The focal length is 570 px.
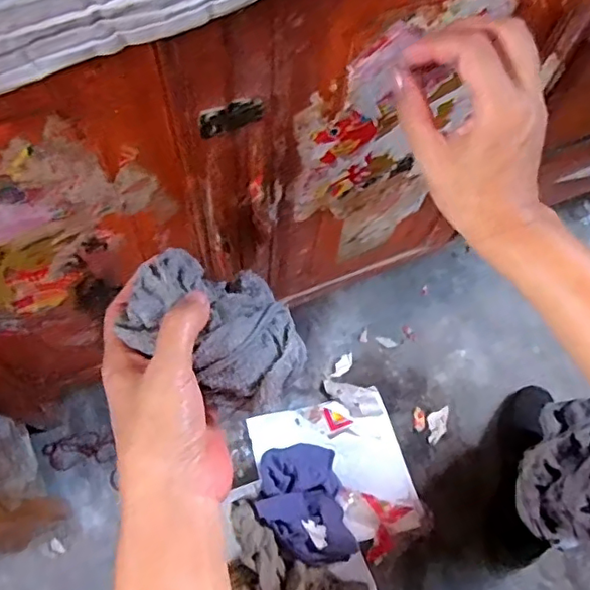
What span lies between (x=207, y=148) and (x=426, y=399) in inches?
24.92

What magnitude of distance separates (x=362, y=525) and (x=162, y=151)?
630 millimetres

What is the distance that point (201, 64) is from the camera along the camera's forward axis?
0.308 meters

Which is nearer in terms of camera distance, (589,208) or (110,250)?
(110,250)

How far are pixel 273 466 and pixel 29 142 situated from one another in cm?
57.8

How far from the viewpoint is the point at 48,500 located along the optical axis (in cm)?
71.4

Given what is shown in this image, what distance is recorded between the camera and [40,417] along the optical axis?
2.501ft

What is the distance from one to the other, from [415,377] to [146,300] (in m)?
0.642

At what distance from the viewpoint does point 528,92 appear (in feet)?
1.108

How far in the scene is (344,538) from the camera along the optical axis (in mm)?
774

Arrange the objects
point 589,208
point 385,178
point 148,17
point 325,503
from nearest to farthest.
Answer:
point 148,17 → point 385,178 → point 325,503 → point 589,208

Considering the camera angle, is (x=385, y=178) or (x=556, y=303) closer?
(x=556, y=303)

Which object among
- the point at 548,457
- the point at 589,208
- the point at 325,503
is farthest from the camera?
the point at 589,208

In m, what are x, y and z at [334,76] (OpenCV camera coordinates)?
(0.026, -0.142, 0.366)

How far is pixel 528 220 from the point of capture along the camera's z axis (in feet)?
1.192

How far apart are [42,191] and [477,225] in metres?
0.277

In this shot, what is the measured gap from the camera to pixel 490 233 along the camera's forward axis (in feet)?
1.190

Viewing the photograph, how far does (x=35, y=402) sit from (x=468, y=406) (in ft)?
2.055

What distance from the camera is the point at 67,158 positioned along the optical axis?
34.0 centimetres

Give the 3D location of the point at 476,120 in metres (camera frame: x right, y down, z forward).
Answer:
(0.109, -0.104, 0.338)

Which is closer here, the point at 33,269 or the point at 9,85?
the point at 9,85

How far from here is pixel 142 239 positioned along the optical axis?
45.0 centimetres

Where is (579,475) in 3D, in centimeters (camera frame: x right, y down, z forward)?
(29.3, 18.6, 58.3)
